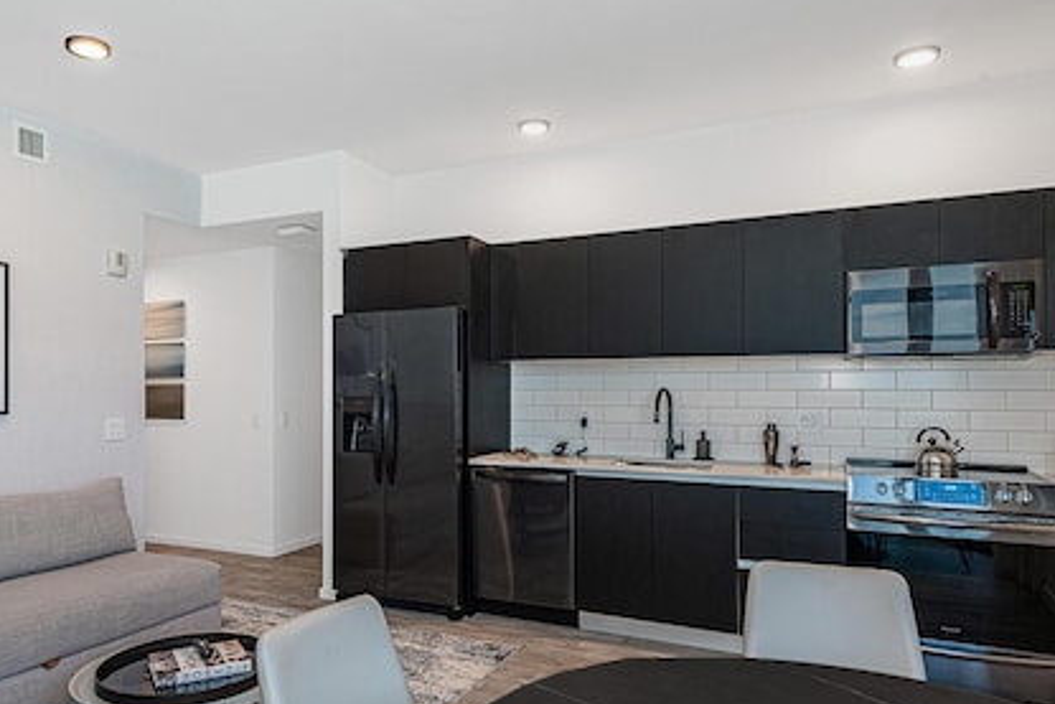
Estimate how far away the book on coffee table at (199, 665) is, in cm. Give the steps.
Opposite edges: (146, 673), (253, 657)
True span ≈ 38.2 cm
Span in the image = √((253 − 146)² + (673 − 657)²) = 108 px
Focal length ≈ 750 px
Depth = focal length × true span ÷ span in the image = 750 × 38.2 ÷ 108 = 265.3 cm
